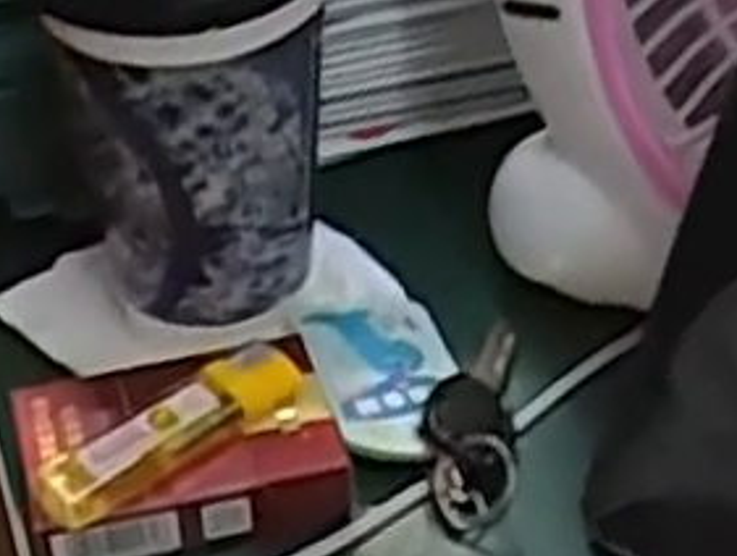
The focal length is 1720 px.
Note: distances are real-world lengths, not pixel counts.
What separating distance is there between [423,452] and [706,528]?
79 millimetres

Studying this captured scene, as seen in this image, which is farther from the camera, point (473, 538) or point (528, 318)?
point (528, 318)

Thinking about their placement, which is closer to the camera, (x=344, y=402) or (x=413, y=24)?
(x=344, y=402)

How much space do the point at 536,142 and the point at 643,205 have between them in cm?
3.8

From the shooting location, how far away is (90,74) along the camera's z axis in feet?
1.510

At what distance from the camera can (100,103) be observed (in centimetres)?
46.9

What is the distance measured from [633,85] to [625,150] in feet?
0.063

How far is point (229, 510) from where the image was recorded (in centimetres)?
46.8

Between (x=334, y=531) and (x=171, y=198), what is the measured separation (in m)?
0.103

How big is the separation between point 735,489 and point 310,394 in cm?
11.5

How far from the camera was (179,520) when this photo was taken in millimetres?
463

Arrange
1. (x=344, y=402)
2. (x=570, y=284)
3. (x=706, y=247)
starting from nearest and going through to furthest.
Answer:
1. (x=706, y=247)
2. (x=344, y=402)
3. (x=570, y=284)

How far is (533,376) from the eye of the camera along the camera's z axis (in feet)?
1.687

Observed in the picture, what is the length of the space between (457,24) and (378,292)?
0.309ft

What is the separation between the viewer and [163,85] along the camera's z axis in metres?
0.448

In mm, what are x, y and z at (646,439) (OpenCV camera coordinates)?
(74, 43, 467)

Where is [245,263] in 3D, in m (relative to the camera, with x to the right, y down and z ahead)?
(-0.036, -0.004, 0.502)

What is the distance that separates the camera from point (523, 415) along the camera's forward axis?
50.5 centimetres

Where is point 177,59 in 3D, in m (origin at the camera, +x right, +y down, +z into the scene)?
(-0.049, -0.056, 0.441)

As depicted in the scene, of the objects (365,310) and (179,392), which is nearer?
(179,392)

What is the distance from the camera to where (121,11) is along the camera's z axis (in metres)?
0.434

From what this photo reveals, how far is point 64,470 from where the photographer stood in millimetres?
451

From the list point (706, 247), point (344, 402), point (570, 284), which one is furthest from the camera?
point (570, 284)
